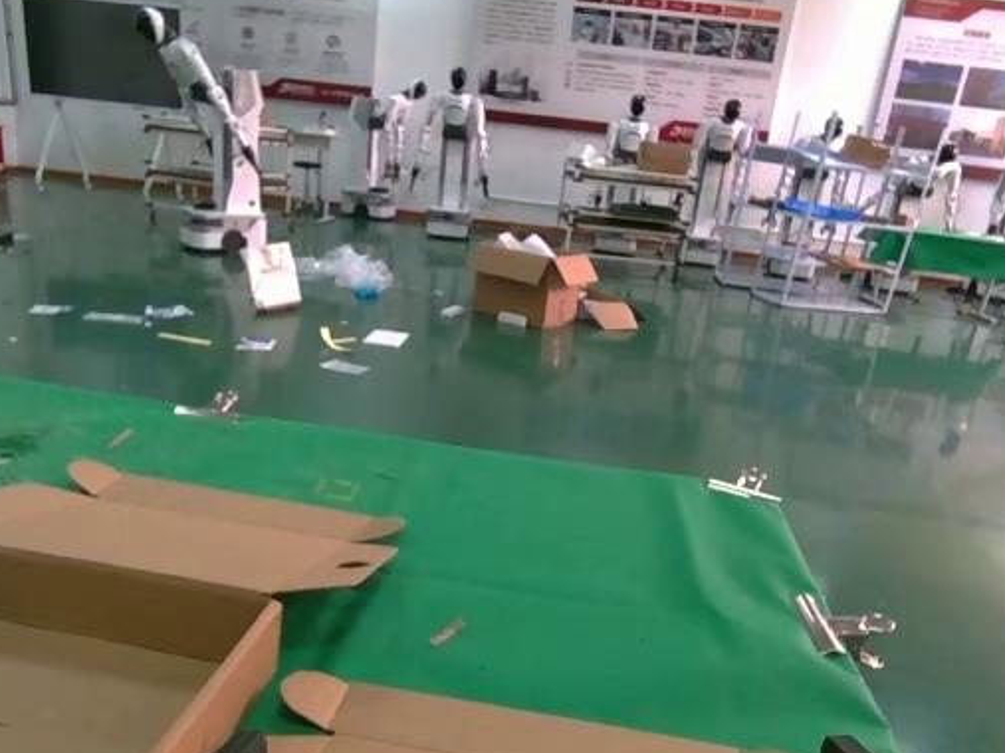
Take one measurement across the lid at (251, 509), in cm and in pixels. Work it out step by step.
Physical size ≈ 29.3 cm
Opposite edges: (72, 476), (392, 535)
Size in pixels = √((392 - 72)² + (535 - 476)²) = 325 px
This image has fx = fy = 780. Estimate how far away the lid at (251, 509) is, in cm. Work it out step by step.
Depth = focal length × physical size / size in pixels = 780 × 29.3 / 325 = 70.3 cm
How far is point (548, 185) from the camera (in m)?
7.281
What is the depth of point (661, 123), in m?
7.022
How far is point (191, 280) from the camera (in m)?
4.691
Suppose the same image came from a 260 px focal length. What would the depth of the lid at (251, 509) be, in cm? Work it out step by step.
Depth = focal length × physical size / size in pixels = 260 × 29.3 / 325 = 23.4 cm
